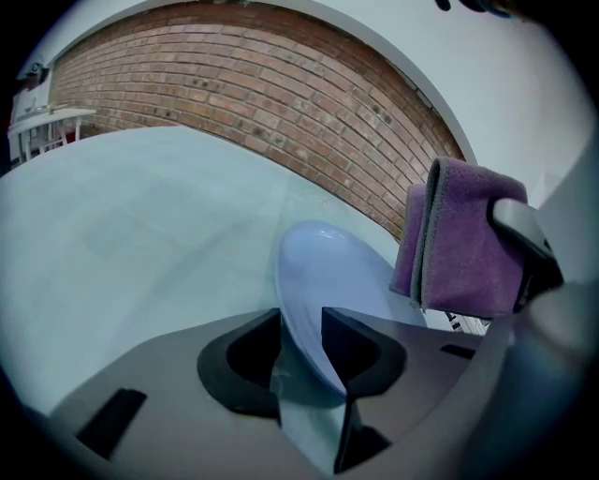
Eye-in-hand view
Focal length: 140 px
The point at (222, 125) is more remote from the camera than the point at (182, 308) by 0.39 meters.
From the lens, the point at (233, 187) is about 0.24 meters away.
In this image, the depth of the point at (302, 181) is roughly 0.52 meters.
